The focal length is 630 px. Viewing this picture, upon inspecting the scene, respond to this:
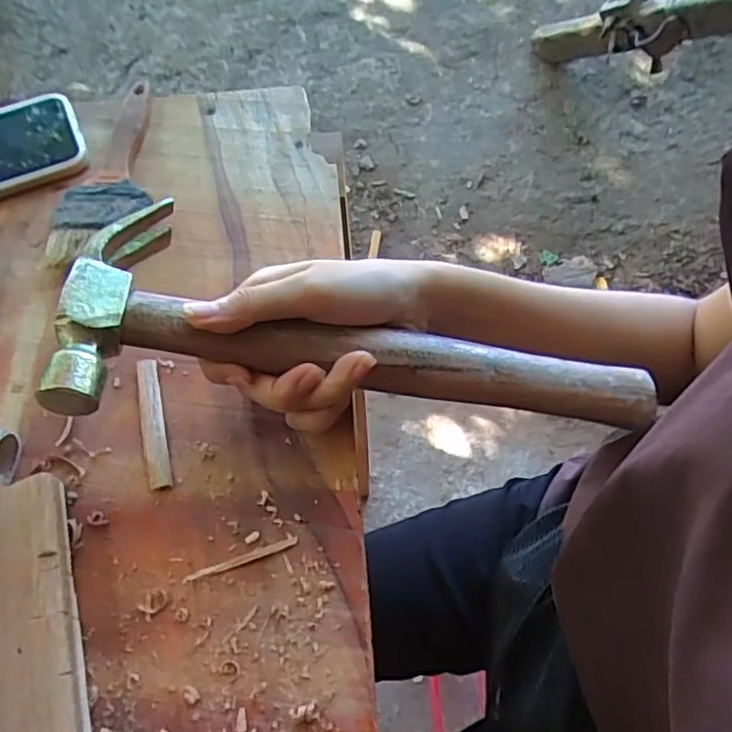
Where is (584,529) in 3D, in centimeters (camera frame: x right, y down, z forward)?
(11.7, 8.7, 33.7)

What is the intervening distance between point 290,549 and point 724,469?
19.7cm

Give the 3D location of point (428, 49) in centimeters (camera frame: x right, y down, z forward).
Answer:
(16.2, -82.1, 163.4)

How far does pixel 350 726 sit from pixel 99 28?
1.890 meters

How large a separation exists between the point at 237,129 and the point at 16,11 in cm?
169.4

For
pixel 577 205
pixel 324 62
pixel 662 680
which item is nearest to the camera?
pixel 662 680

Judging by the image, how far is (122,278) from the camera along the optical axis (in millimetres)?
302

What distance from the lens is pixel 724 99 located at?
153.8 cm

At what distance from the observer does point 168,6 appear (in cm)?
170.6

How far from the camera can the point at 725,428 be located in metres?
0.250

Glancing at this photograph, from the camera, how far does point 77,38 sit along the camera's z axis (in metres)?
1.671

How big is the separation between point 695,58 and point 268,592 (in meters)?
1.746

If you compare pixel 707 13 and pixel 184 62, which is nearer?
pixel 707 13

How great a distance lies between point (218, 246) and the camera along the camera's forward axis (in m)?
0.409

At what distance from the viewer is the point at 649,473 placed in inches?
11.56

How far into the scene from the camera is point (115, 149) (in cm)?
43.7

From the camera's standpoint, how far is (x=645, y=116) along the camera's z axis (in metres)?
1.544

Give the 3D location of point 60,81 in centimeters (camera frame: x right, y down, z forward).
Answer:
(-80.7, -75.0, 166.4)

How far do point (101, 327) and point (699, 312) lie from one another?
0.370 meters

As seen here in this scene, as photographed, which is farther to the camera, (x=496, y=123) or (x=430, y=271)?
(x=496, y=123)

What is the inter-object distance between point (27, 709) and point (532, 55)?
1.727 metres

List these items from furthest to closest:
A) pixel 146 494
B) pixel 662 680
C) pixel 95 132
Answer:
pixel 95 132
pixel 146 494
pixel 662 680

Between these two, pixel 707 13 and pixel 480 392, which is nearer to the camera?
pixel 480 392
